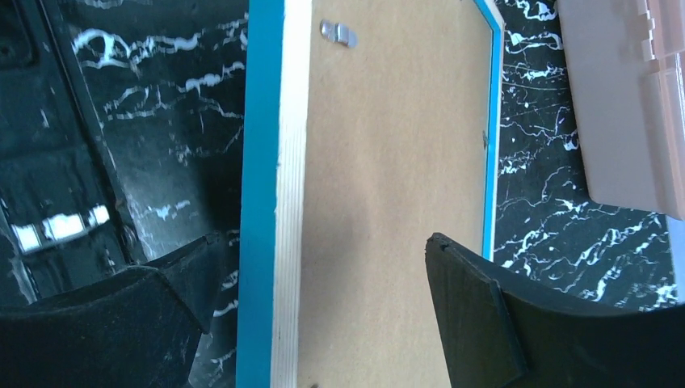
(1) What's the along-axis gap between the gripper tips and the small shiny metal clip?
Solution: about 0.081 m
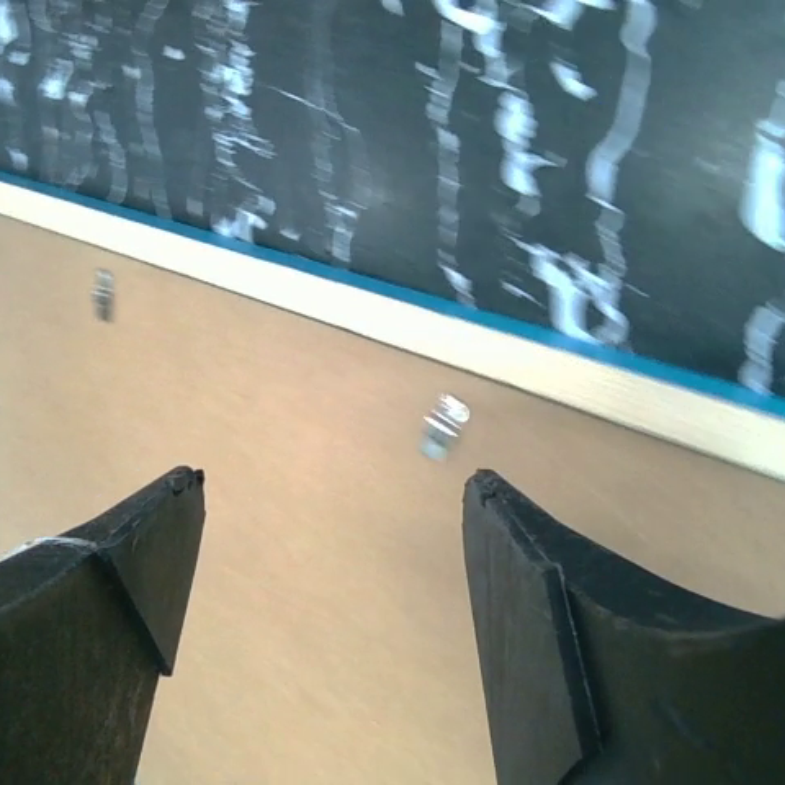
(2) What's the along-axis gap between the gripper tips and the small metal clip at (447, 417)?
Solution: about 0.067 m
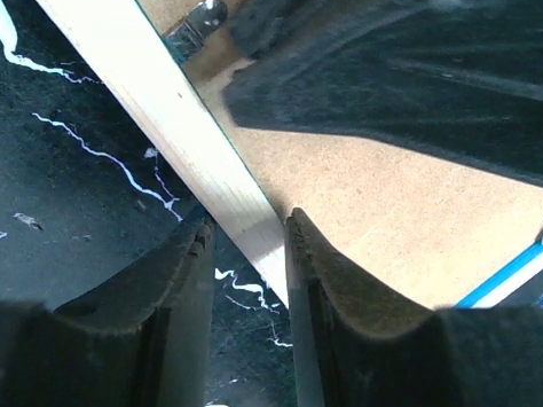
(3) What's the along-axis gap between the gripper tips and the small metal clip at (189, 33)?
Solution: about 0.009 m
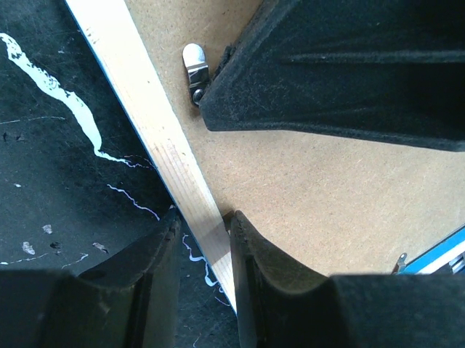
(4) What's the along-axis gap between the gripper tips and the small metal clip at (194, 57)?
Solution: about 0.021 m
